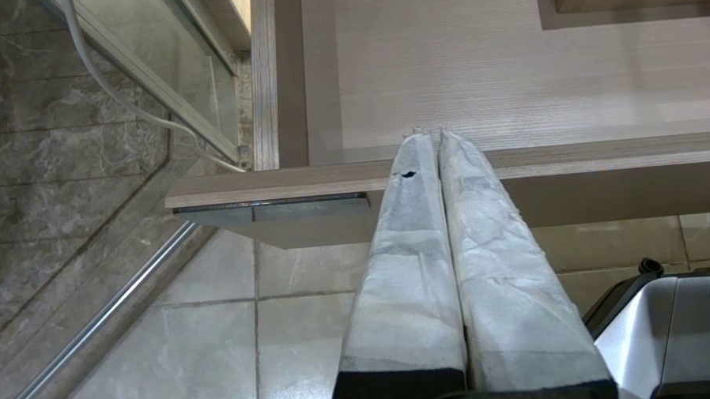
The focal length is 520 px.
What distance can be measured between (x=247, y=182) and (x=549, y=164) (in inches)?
6.00

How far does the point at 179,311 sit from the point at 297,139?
40.4cm

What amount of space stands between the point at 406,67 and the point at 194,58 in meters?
0.255

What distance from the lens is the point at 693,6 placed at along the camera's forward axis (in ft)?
1.556

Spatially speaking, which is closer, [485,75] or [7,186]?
[485,75]

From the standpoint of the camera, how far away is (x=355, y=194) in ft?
0.836

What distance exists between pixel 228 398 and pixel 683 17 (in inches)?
27.19

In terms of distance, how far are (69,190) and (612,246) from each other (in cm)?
76.4

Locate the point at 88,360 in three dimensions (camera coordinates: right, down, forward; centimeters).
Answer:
(-34.7, 21.0, 70.3)

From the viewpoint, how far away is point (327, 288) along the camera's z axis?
711 millimetres

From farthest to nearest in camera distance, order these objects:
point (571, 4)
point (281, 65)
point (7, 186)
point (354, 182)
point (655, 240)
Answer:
point (7, 186) → point (655, 240) → point (571, 4) → point (281, 65) → point (354, 182)

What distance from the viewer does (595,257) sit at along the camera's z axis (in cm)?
68.9

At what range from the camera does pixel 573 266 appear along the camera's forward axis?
68.9 cm

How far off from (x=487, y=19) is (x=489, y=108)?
0.302ft

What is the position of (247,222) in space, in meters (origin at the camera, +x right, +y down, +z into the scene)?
(-0.061, 0.013, 0.299)

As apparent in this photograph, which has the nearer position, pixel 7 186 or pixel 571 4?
pixel 571 4

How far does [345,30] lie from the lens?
19.57 inches

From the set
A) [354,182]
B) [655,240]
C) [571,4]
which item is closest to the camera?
[354,182]

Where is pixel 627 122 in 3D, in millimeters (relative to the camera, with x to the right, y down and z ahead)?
(256, -72, 462)

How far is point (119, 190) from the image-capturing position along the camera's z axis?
0.742m

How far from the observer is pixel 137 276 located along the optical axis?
0.697 metres

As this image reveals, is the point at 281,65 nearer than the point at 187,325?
Yes

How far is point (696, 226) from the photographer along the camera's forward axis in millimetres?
687
